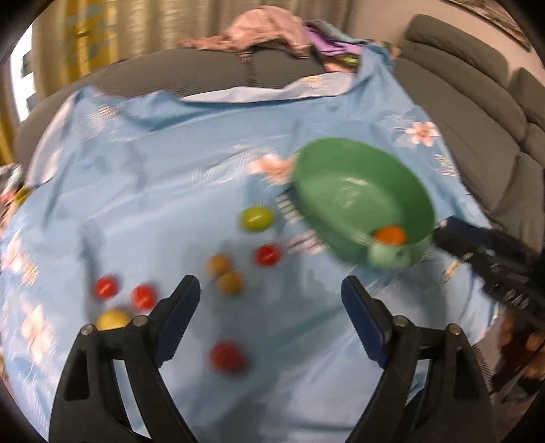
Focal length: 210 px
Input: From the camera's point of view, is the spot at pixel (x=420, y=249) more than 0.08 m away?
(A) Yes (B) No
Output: (A) Yes
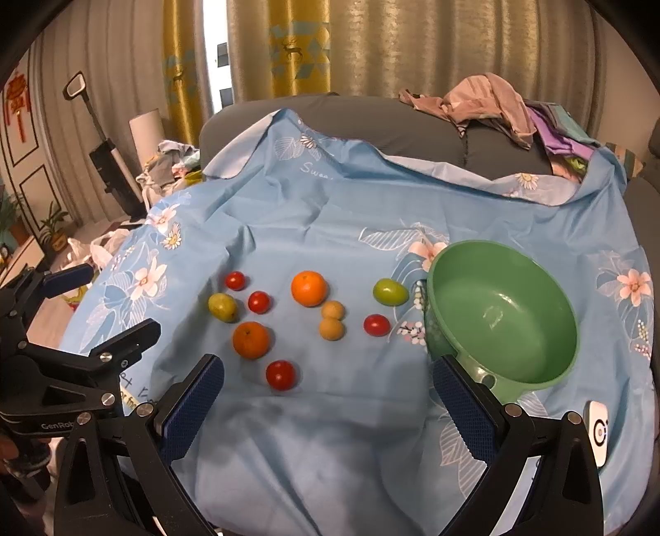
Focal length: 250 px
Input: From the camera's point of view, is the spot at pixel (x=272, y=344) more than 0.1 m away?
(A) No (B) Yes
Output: (B) Yes
